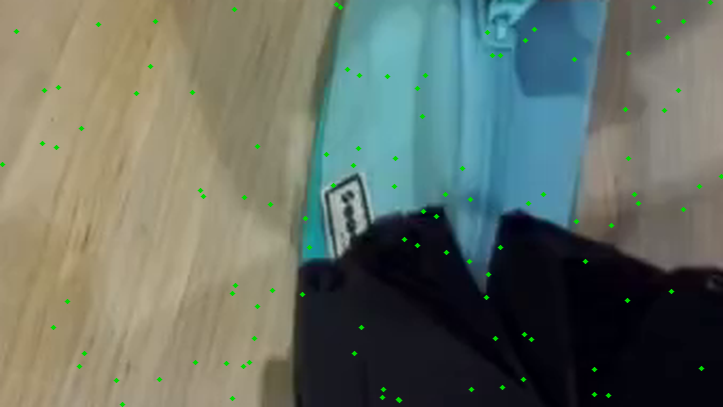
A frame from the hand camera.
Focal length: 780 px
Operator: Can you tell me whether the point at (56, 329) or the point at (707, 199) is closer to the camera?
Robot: the point at (56, 329)
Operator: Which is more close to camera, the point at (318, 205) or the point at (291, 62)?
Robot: the point at (318, 205)
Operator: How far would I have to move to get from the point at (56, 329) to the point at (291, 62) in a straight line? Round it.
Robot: 14 cm
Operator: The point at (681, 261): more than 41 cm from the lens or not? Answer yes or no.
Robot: no
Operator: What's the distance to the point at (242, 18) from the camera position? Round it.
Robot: 32 cm
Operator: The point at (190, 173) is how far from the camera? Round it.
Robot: 29 cm
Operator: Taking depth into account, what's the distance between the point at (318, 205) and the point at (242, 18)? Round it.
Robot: 10 cm
